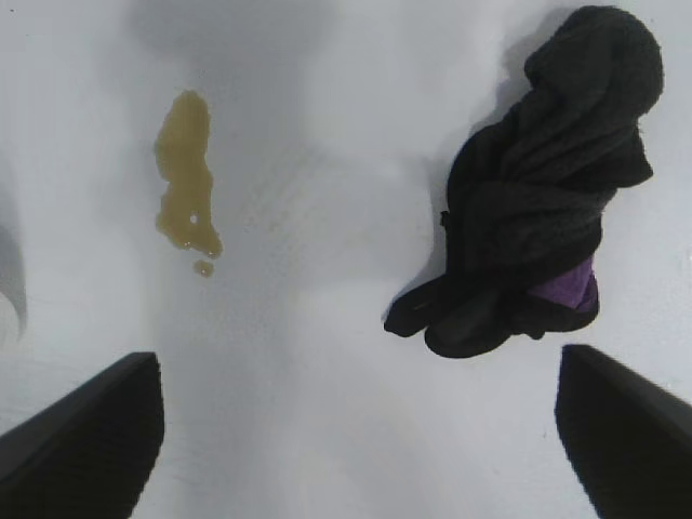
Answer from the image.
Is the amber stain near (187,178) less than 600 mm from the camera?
Yes
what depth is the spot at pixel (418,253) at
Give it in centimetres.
25.0 cm
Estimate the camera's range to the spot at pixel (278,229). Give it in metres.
0.270 m
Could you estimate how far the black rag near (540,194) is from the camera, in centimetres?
19.8 cm
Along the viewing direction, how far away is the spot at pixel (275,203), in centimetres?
26.9 cm
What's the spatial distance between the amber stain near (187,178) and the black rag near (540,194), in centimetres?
17.2 cm
